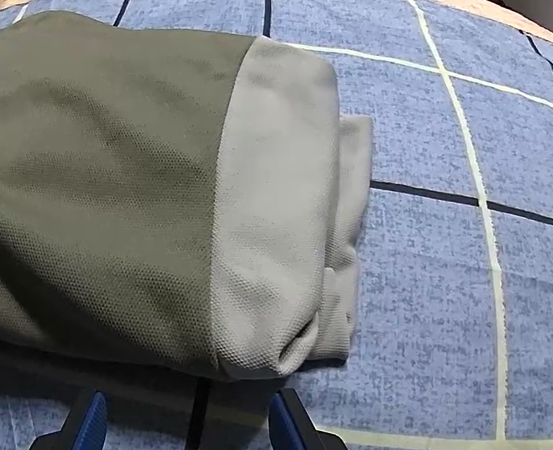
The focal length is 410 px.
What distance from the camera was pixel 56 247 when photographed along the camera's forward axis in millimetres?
149

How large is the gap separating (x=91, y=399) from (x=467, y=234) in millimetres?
235

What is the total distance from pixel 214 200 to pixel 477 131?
0.793 feet

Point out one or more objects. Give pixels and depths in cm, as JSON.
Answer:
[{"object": "pale grey panel", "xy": [273, 199], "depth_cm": 18.4}]

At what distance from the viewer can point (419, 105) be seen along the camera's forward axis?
0.307 m

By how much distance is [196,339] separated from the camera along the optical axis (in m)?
0.148

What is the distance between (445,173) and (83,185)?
23.2cm

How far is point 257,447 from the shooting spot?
0.564ft

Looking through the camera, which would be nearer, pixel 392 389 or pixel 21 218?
pixel 21 218

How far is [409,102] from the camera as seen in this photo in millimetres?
307

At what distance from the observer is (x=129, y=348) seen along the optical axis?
0.152m

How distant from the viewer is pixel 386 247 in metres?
0.233

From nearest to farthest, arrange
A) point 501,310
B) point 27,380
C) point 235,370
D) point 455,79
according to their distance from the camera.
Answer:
point 235,370
point 27,380
point 501,310
point 455,79

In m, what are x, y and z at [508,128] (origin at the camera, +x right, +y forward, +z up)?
(0.207, 0.306, 0.091)

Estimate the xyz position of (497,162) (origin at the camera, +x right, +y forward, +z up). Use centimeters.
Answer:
(17.6, 28.3, 5.5)

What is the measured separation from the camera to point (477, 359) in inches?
7.88

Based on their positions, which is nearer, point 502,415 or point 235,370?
point 235,370

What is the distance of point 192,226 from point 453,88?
0.931ft
